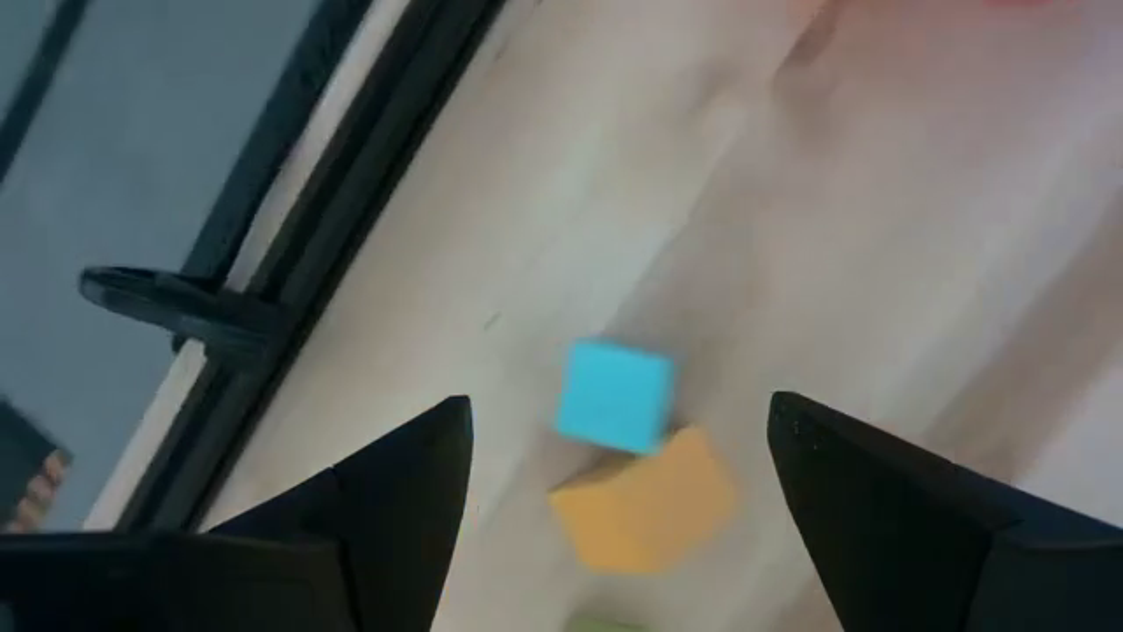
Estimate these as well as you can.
Q1. Is the orange block at (641, 502) down or up from the light blue cube at (613, 395) as it appears in the image?
1: down 2: up
A1. 1

Q2. Fingers open to 2 centimeters. Is the light blue cube at (613, 395) narrow enough for them?
1: No 2: Yes
A2. 1

